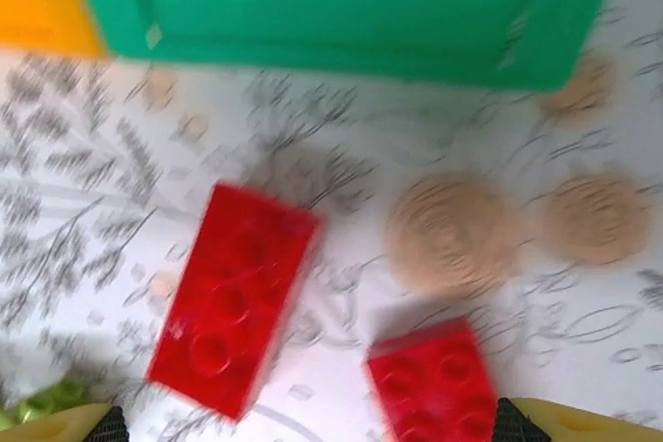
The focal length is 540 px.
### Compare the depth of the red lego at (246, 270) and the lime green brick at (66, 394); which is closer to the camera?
the red lego

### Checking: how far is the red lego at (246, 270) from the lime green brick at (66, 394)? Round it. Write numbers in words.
three inches

